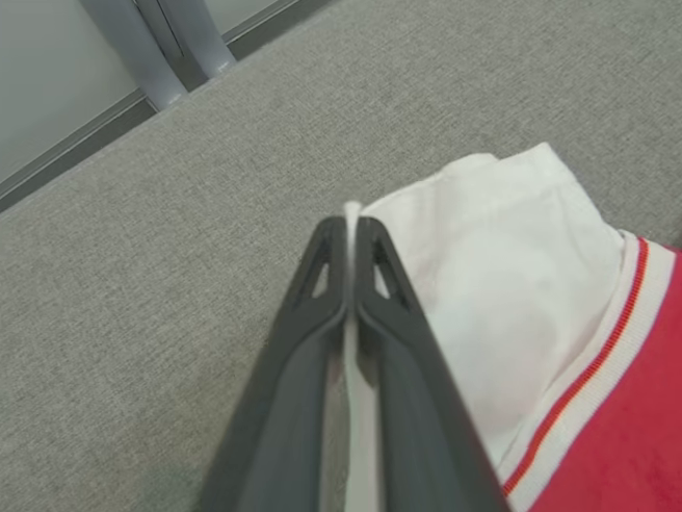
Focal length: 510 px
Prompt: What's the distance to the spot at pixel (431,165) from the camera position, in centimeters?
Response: approximately 21.2 centimeters

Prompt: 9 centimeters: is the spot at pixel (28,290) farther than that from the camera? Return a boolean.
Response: true

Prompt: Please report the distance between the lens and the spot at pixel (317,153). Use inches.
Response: approximately 8.7 inches

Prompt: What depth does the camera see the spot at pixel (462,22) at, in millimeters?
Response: approximately 245 millimeters

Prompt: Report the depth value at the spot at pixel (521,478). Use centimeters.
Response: approximately 16.8 centimeters

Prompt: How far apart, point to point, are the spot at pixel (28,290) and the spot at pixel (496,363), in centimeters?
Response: approximately 18.2 centimeters

